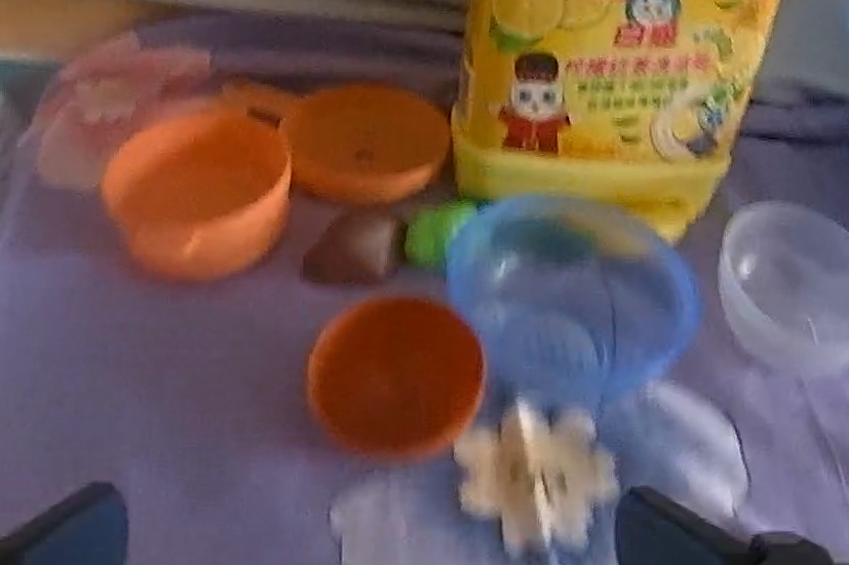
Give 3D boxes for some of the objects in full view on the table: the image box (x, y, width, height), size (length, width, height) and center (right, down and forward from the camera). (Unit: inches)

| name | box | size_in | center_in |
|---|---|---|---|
| orange bowl | [306, 296, 179, 164] | [2.5, 2.3, 1.4] | [-0.5, 1.7, 11.4] |
| transparent blue bowl | [447, 195, 253, 214] | [4.1, 3.6, 1.6] | [2.5, 0.3, 12.9] |

